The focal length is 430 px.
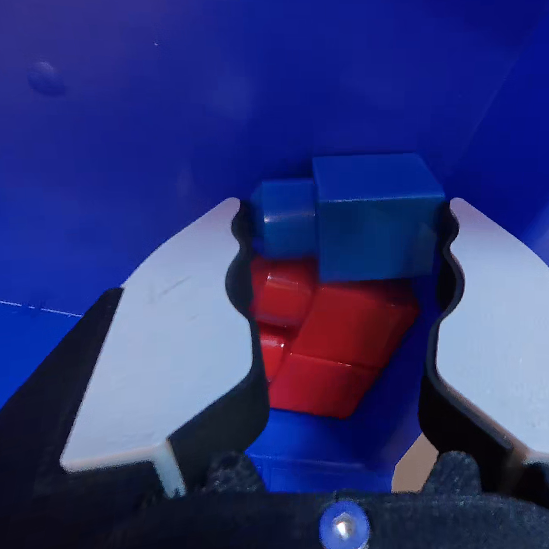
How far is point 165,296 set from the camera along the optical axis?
95mm

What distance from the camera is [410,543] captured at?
5.0 cm

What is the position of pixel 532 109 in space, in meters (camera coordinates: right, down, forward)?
(0.077, -0.049, 0.113)

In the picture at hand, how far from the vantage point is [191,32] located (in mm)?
123

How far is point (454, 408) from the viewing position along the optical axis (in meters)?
0.067

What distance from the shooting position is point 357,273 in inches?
5.20

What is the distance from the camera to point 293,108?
136 mm

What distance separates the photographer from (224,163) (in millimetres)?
148

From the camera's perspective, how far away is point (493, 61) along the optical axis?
0.123 metres

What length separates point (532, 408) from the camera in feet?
0.210

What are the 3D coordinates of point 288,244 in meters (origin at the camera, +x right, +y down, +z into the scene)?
(0.006, -0.010, 0.129)

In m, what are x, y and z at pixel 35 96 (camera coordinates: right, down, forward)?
(-0.068, -0.054, 0.137)
